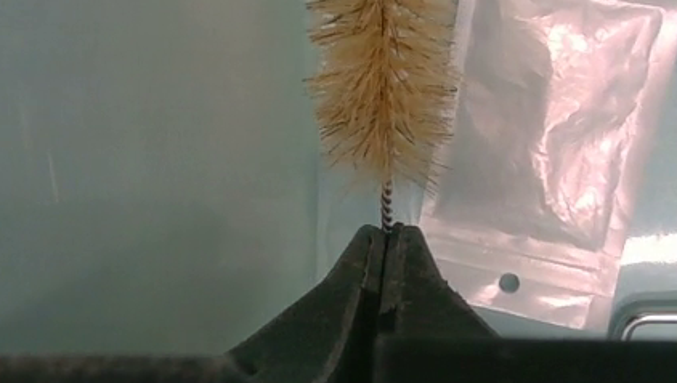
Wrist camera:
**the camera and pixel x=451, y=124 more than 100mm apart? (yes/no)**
yes

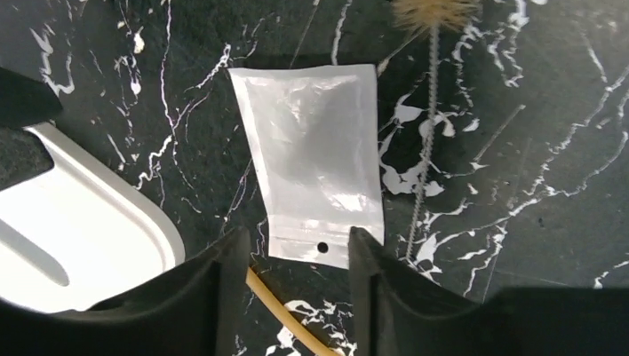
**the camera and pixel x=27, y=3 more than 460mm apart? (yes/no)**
no

